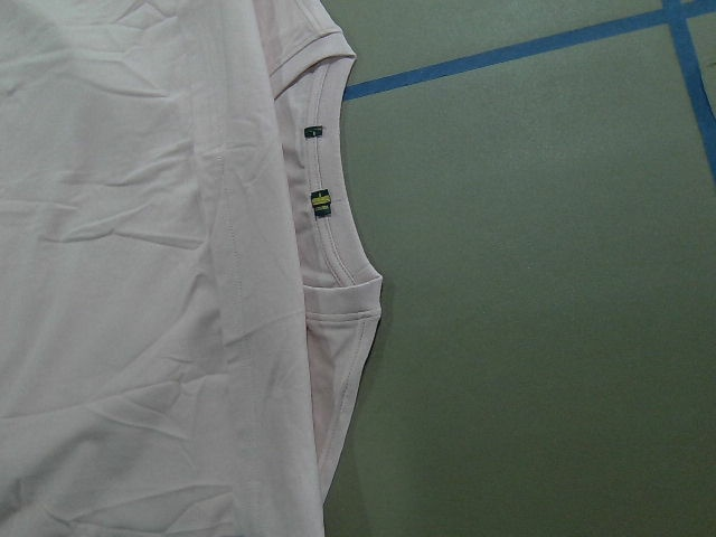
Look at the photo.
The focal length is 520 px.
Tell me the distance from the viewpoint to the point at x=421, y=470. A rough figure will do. 29 centimeters
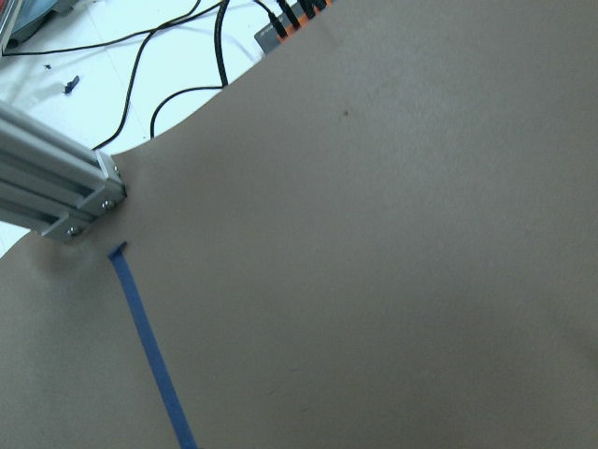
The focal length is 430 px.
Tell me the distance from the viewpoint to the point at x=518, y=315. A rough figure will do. 22 centimeters
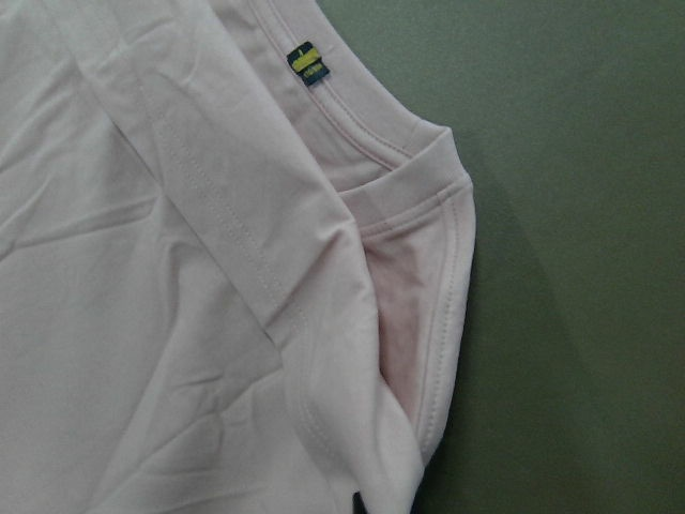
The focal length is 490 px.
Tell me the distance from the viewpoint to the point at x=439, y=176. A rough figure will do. 19 centimeters
